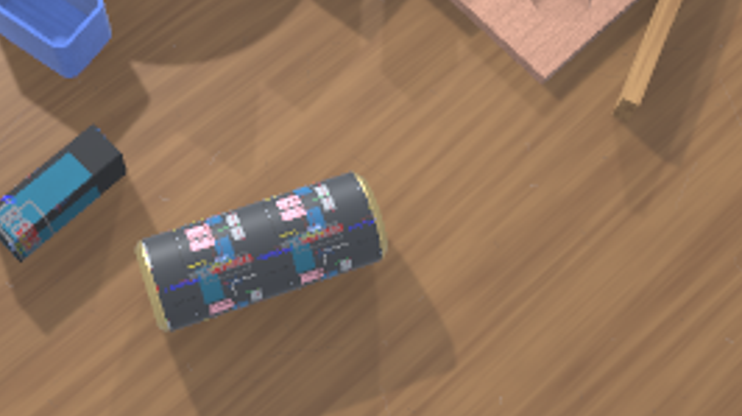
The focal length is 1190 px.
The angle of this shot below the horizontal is 70°.
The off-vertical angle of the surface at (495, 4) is 89°.
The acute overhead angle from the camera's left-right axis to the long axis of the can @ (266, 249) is 21°.
